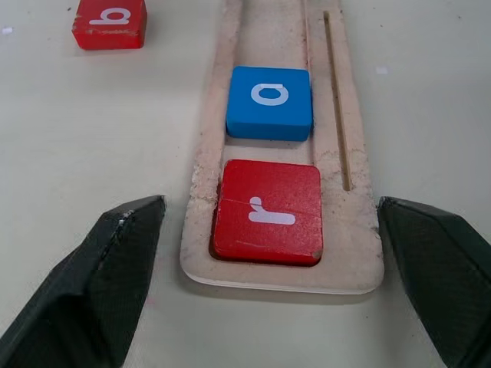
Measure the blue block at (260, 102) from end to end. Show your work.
Actual size ≈ 3.0 cm
Opposite edges: (228, 101), (310, 105)
Size in the image = √((310 - 228)² + (105 - 101)²) = 82 px
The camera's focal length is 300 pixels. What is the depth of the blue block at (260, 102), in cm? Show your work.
Distance = focal length · actual size / size in the image = 300 · 3.0 / 82 = 11.0 cm
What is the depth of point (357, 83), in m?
0.13
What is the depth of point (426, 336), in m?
0.08
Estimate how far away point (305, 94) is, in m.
0.11
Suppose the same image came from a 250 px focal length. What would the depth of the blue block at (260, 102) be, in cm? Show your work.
Distance = focal length · actual size / size in the image = 250 · 3.0 / 82 = 9.1 cm
